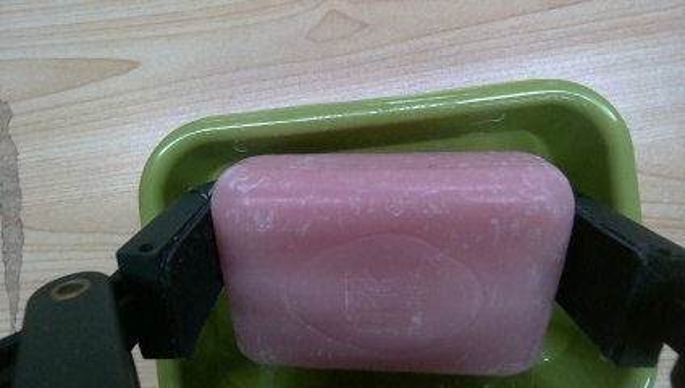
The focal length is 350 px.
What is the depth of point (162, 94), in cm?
12.8
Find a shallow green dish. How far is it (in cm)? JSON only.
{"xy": [550, 118], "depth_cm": 9.5}
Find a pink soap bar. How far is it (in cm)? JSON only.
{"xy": [393, 251], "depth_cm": 7.3}
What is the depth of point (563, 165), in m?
0.105
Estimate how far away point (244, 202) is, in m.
0.074
